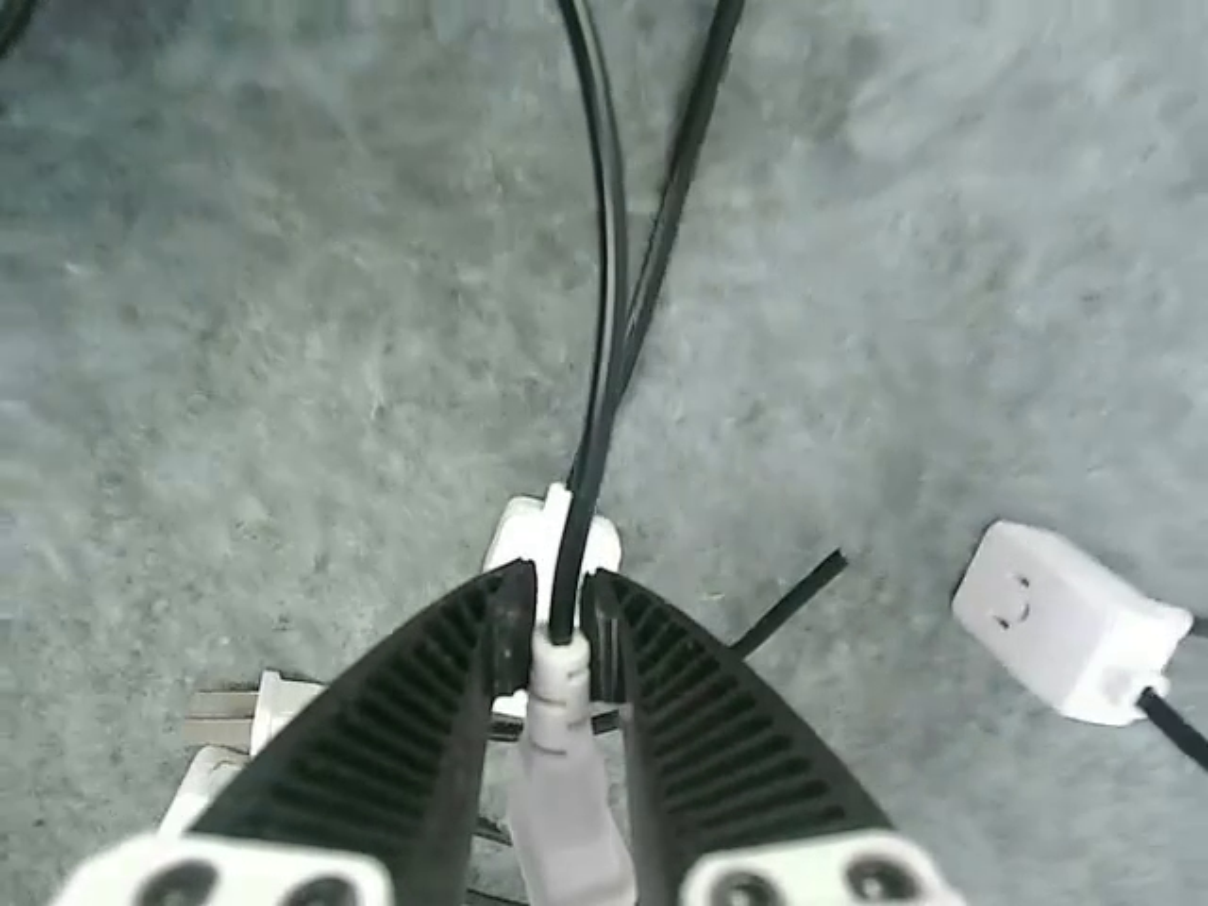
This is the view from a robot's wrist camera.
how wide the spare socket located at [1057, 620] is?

0.034 meters

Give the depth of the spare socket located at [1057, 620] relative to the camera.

0.195 meters

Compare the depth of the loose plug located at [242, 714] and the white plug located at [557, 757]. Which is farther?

The loose plug

